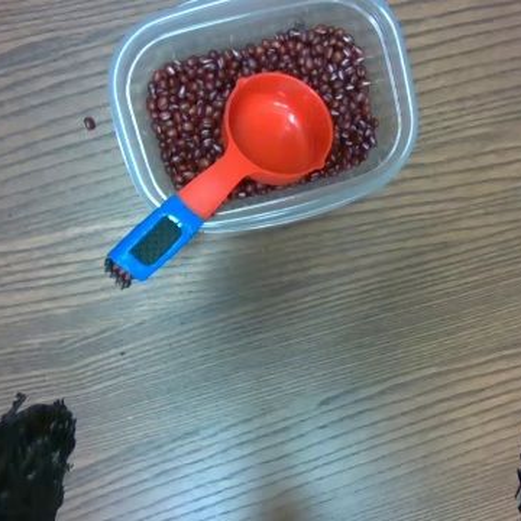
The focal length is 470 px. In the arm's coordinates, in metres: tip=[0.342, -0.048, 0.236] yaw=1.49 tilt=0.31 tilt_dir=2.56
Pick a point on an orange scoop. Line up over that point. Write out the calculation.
Orange scoop: pixel (277, 128)
Where the gripper would land: (253, 253)
Error right in the image: about 0.013 m
Error up in the image: about 0.080 m
Image right, in the arm's axes = (cos(yaw), sin(yaw)) = (cos(1.49), sin(1.49)) = (0.081, 0.997)
Image up, in the arm's axes = (-sin(yaw), cos(yaw)) = (-0.997, 0.081)
Move = error right * image right + error up * image up = 0.013 * (0.081, 0.997) + 0.080 * (-0.997, 0.081) = (-0.079, 0.019) m
New position = tip + move = (0.342, -0.048) + (-0.079, 0.019) = (0.263, -0.029) m
Length of the move = sqrt((-0.079)^2 + 0.019^2) = 0.081 m
Lined up to begin with (within 0.02 m)? 0.081 >= 0.02, so no
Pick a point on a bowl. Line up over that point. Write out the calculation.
Bowl: pixel (203, 26)
Where the gripper would land: (253, 253)
Error right in the image: about -0.028 m
Error up in the image: about 0.130 m
Image right, in the arm's axes = (cos(yaw), sin(yaw)) = (cos(1.49), sin(1.49)) = (0.081, 0.997)
Image up, in the arm's axes = (-sin(yaw), cos(yaw)) = (-0.997, 0.081)
Move = error right * image right + error up * image up = -0.028 * (0.081, 0.997) + 0.130 * (-0.997, 0.081) = (-0.132, -0.017) m
New position = tip + move = (0.342, -0.048) + (-0.132, -0.017) = (0.210, -0.065) m
Length of the move = sqrt((-0.132)^2 + (-0.017)^2) = 0.133 m
Lined up to begin with (within 0.02 m)? 0.133 >= 0.02, so no
